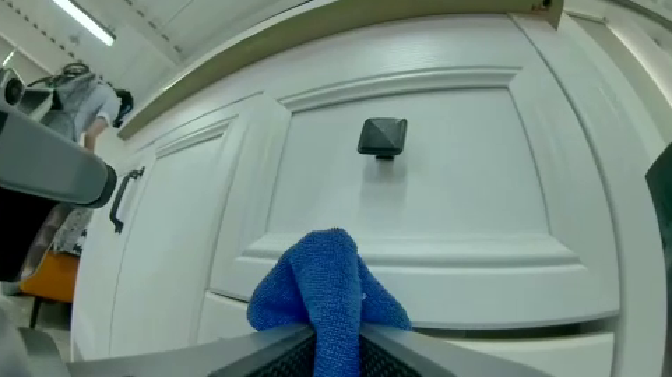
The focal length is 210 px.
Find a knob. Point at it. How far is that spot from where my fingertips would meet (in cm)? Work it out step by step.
Where the fingertips would meet: pixel (327, 314), depth ≈ 10.7 cm
Knob: pixel (383, 137), depth ≈ 13.0 cm
Forward = object depth - fingertip depth = 13.0 - 10.7 = 2.3 cm
Right of the fingertips ≈ 3.5 cm
Down from the fingertips ≈ -10.4 cm
Distance = √(forward² + right² + down²) = √(2.3² + 3.5² + (-10.4)²) = 11.2 cm
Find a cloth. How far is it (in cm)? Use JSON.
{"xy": [319, 285], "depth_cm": 9.6}
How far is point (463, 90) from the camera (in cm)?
14.2
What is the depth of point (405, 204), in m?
0.131
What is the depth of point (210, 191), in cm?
19.7
